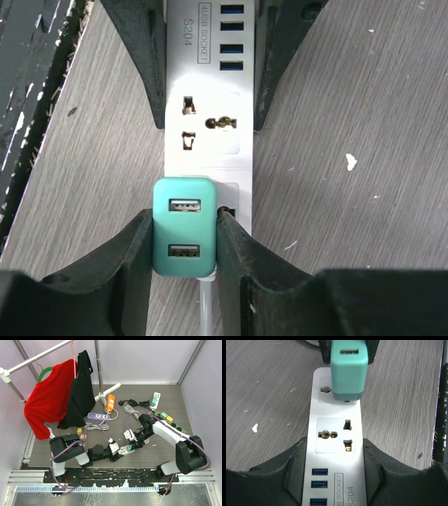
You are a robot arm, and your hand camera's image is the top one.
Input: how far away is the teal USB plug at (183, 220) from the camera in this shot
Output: 129 millimeters
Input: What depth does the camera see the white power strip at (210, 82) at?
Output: 183 millimeters
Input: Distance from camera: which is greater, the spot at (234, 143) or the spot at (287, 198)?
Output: The spot at (287, 198)
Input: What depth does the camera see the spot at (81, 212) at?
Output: 209 millimeters
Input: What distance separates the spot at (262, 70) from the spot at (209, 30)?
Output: 43 millimeters
